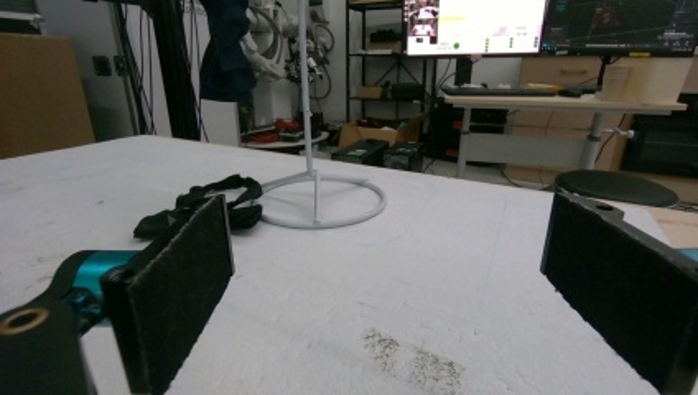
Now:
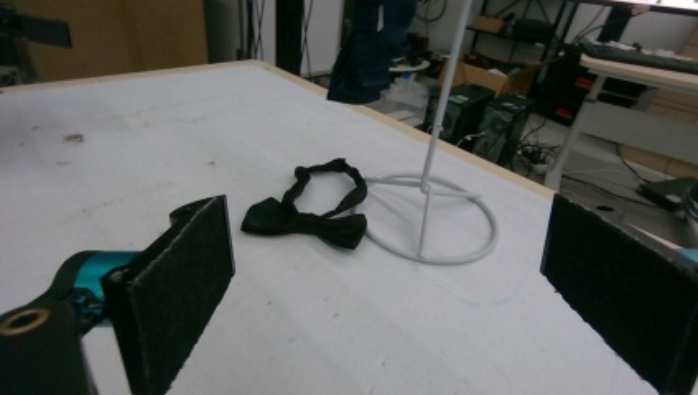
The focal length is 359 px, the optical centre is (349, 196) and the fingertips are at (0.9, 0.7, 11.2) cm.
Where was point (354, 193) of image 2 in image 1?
[249, 192]
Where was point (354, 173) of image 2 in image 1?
[248, 181]
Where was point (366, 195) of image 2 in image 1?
[261, 194]
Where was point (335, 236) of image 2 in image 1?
[233, 223]
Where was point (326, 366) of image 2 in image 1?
[231, 311]
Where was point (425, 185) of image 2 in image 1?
[312, 171]
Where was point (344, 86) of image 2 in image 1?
[211, 81]
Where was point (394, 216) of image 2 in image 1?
[291, 206]
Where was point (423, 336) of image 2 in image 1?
[325, 273]
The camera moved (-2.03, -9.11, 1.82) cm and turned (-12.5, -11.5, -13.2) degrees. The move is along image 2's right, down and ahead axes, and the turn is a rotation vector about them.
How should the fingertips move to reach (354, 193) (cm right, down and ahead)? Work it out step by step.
In image 1: (249, 192)
Lens distortion: small
Corrected for the turn = (249, 192) rotated by (12.5, 11.5, 13.2) degrees = (334, 99)
Parallax in y = 99 − 193 = -94 px
Pixels from centre = 99 − 196 = -97 px
Depth = (focal length × move down − pixels from centre × move ahead) ÷ parallax = (359 × (-9.11) − (-97) × 1.82) ÷ (-94) = (-3270.49 − (-176.54)) ÷ (-94) = -3093.95 ÷ (-94) = 32.9 cm
Right of the camera = (x − centre x) × depth ÷ focal length = (354 − 349) × 32.9 ÷ 359 = 0.5 cm
Down from the camera = (y − centre y) × depth ÷ focal length = (193 − 196) × 32.9 ÷ 359 = -0.3 cm
Offset = (right, down, depth) − fingertips = (0.5, -0.3, 32.9) − (0.9, 0.7, 11.2) = (-0.4, -1.0, 21.7) cm
Would closing now pinch that exact spot? no
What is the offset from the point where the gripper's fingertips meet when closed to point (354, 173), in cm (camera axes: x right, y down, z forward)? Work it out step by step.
In image 1: (248, 181)
Lens distortion: small
Corrected for the turn = (248, 181) rotated by (12.5, 11.5, 13.2) degrees = (335, 88)
Parallax in y = 88 − 173 = -85 px
Pixels from centre = 88 − 196 = -108 px
Depth = (focal length × move down − pixels from centre × move ahead) ÷ parallax = (359 × (-9.11) − (-108) × 1.82) ÷ (-85) = (-3270.49 − (-196.56)) ÷ (-85) = -3073.93 ÷ (-85) = 36.2 cm
Right of the camera = (x − centre x) × depth ÷ focal length = (354 − 349) × 36.2 ÷ 359 = 0.5 cm
Down from the camera = (y − centre y) × depth ÷ focal length = (173 − 196) × 36.2 ÷ 359 = -2.3 cm
Offset = (right, down, depth) − fingertips = (0.5, -2.3, 36.2) − (0.9, 0.7, 11.2) = (-0.4, -3.0, 25.0) cm
Would closing now pinch that exact spot? no
